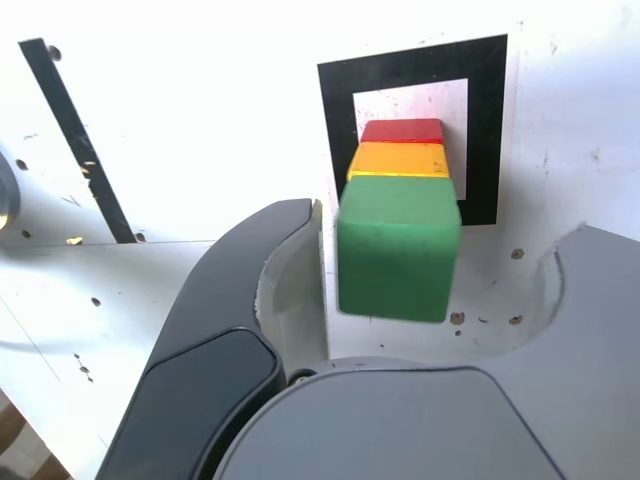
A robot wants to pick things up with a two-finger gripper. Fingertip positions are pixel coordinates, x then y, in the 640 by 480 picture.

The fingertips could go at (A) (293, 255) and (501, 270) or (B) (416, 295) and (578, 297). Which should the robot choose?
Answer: A

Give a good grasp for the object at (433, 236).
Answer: [[317, 229], [477, 233]]

